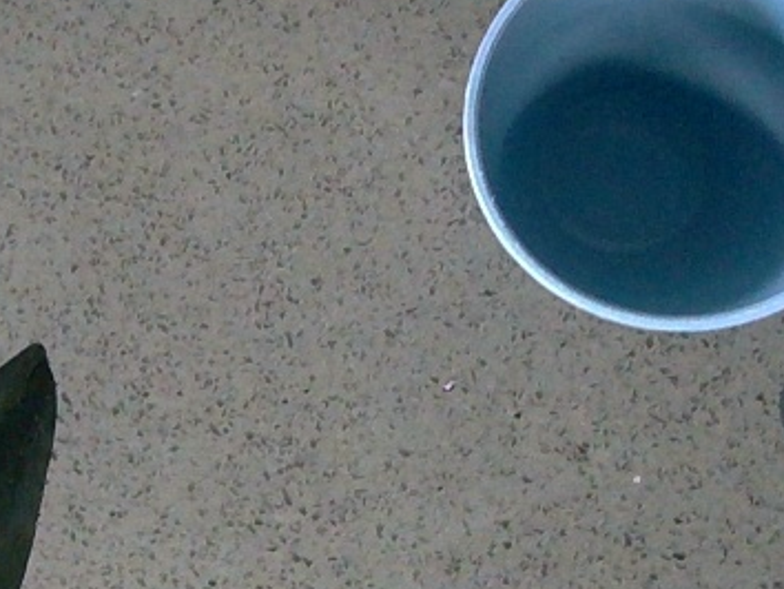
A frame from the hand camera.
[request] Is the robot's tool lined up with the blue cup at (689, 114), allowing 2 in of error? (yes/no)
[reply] no
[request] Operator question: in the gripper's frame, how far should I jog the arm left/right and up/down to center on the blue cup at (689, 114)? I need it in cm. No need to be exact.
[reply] 10 cm right, 4 cm down
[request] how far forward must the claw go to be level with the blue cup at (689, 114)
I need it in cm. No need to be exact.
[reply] 16 cm
